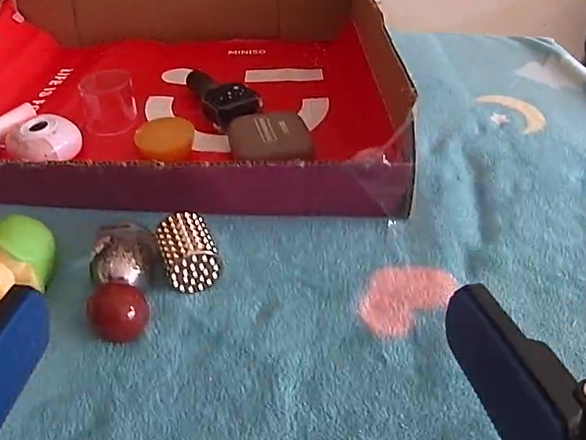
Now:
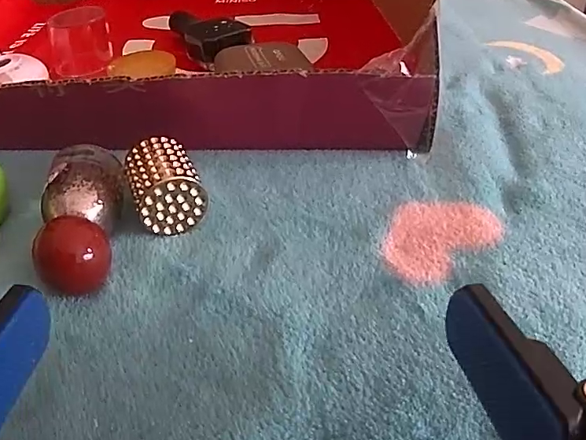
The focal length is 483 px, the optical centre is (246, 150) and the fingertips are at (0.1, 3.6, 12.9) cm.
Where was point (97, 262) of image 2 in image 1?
[138, 318]
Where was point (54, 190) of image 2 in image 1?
[101, 260]
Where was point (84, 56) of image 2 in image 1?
[111, 112]
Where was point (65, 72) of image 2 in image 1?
[96, 129]
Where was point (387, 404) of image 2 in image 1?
[352, 429]
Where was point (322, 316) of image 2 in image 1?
[309, 361]
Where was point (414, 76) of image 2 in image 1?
[394, 165]
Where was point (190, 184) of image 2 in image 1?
[209, 256]
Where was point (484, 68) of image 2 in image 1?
[469, 129]
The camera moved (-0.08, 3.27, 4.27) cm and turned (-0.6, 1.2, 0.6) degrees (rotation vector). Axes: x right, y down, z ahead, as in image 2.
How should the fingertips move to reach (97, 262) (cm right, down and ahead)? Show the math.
In image 1: (138, 318)
Lens distortion: too large to triangulate
Depth by eye ~ 14.3 cm
Right of the camera ~ -4.7 cm
Down from the camera ~ 3.5 cm
From the fingertips = (right, down, depth) - fingertips = (-4.7, 3.5, 14.3) - (0.1, 3.6, 12.9) = (-4.8, -0.1, 1.4) cm
Would the fingertips close on that exact spot? maybe
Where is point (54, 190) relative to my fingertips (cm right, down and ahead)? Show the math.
In image 1: (101, 260)
Lens distortion: small
With the camera's turn undone = (101, 260) rotated by (0.6, -1.2, -0.6) degrees = (91, 257)
Shift in y = 257 - 190 = 67 px
Pixels from centre = 257 - 150 = 107 px
Depth = (focal length * move down - pixels from centre * move ahead) / shift = (483 * 3.27 - 107 * 4.27) / 67 = (1579.41 - 456.89) / 67 = 1122.52 / 67 = 16.8 cm
Right of the camera ~ -7.0 cm
Down from the camera ~ 1.5 cm
From the fingertips = (right, down, depth) - fingertips = (-7.0, 1.5, 16.8) - (0.1, 3.6, 12.9) = (-7.1, -2.1, 3.9) cm
Would the fingertips close on that exact spot? no
